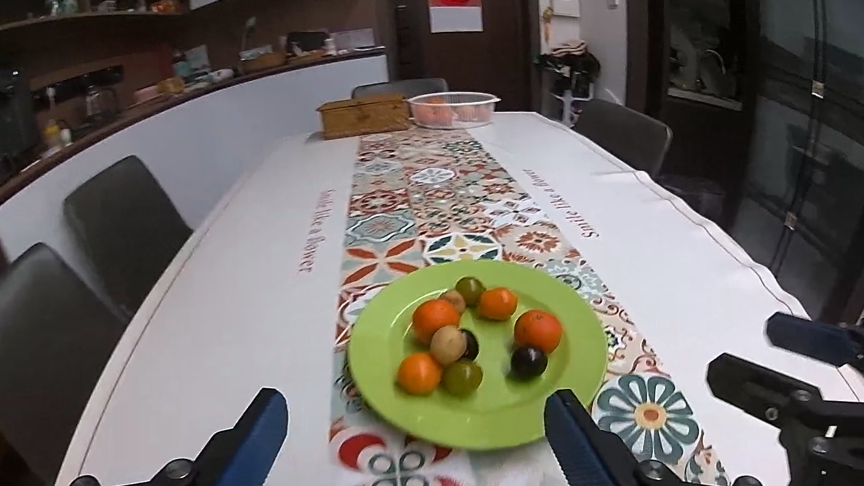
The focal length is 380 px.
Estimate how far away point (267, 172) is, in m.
0.83
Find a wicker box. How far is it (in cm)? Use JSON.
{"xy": [374, 114], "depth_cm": 98.2}
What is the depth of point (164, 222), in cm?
95.5
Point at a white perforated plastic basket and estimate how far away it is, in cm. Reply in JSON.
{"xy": [452, 109], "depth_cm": 94.0}
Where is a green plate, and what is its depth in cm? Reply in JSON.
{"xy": [503, 413], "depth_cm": 25.6}
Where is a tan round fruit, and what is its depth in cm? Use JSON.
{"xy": [449, 341], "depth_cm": 27.5}
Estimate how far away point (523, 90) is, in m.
2.23
